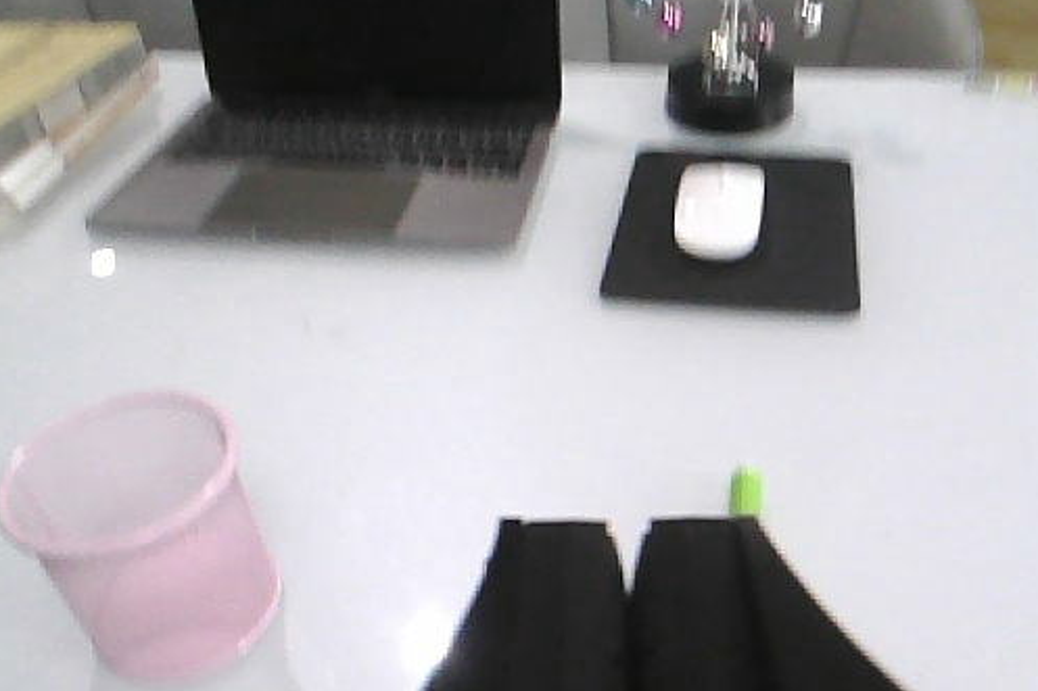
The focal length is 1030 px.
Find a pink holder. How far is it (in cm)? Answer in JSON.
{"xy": [124, 497], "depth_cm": 46.3}
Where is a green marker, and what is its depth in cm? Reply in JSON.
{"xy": [746, 487], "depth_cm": 50.5}
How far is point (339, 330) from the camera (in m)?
0.625
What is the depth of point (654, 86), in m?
0.882
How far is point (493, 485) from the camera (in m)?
0.528
